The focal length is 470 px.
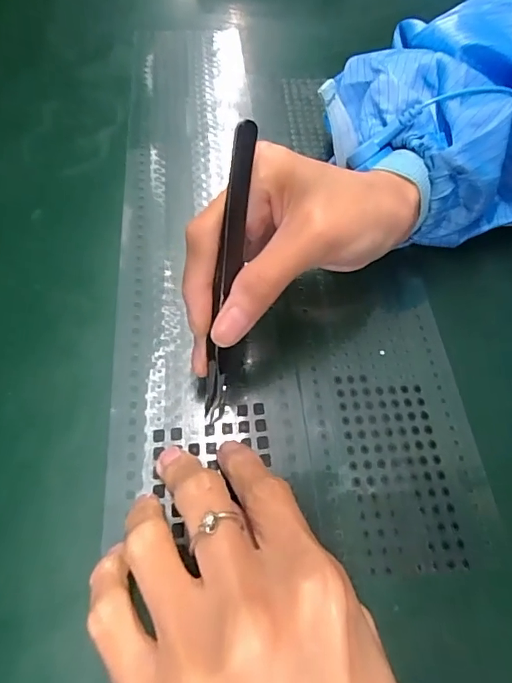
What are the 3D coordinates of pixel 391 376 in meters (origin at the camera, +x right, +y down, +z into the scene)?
(0.062, 0.014, 0.220)

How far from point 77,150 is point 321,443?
218 millimetres

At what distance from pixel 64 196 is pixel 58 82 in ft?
0.34

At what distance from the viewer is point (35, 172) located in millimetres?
264

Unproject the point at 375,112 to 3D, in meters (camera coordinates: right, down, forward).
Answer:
(0.059, -0.114, 0.216)

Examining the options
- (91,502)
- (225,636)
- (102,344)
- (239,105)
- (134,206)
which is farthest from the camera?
(239,105)

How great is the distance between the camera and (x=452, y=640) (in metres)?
0.19

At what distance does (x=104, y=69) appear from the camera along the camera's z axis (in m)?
0.30

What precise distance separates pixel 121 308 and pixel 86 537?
9.6cm

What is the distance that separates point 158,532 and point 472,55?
249 mm

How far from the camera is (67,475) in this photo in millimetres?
199

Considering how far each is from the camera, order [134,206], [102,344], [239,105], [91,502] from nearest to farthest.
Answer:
[91,502]
[102,344]
[134,206]
[239,105]

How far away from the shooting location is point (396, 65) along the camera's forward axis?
0.22 m

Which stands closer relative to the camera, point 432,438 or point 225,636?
point 225,636

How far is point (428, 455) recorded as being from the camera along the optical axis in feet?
0.68

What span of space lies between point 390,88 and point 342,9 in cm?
22.5

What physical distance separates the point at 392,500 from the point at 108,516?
0.11 m

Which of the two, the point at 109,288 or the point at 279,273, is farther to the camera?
the point at 109,288

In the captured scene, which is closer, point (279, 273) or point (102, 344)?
point (279, 273)

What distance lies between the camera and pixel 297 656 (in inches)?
4.87

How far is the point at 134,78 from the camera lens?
0.980ft

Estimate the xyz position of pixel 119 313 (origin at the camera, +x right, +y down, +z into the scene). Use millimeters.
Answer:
(-65, -15, 228)

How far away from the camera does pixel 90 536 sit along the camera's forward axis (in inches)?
7.49
